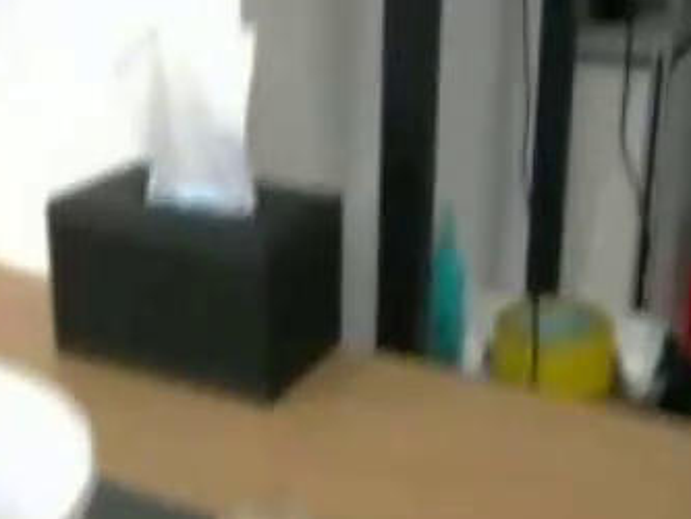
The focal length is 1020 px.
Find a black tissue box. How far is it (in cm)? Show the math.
Pixel: (229, 302)
Opposite edges: (51, 258), (340, 302)
Size in the image = √((340 - 51)² + (302 - 258)²) = 292 px
Real size ≈ 23.1 cm
Depth = focal length × real size / size in the image = 1020 × 23.1 / 292 = 80.7 cm
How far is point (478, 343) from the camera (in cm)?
112.4
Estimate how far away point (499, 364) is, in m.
1.085
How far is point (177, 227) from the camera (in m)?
0.756
